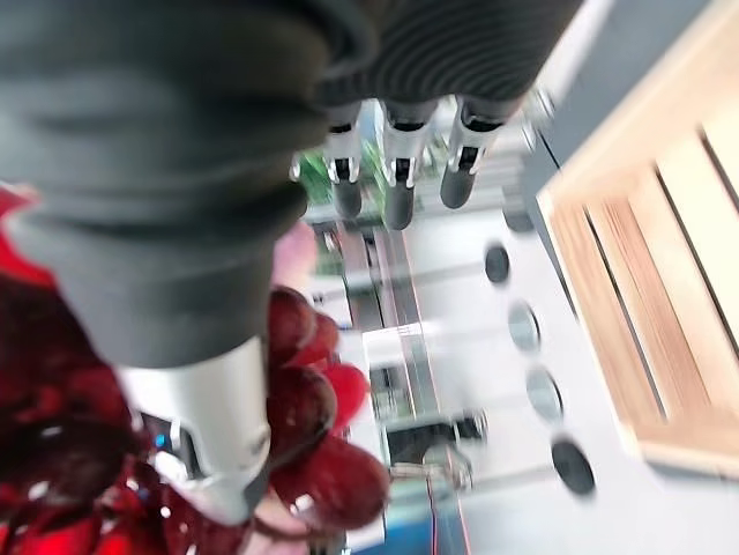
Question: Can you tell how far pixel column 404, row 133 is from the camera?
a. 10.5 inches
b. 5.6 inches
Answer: b

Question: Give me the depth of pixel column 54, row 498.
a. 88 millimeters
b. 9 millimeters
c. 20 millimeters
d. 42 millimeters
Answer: a

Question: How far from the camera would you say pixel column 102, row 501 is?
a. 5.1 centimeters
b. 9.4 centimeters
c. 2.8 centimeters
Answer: b

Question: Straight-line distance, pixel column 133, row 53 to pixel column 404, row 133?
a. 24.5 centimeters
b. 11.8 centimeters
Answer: b

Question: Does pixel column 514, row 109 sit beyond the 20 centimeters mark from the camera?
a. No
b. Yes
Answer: a

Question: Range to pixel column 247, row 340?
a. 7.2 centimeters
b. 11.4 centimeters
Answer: a

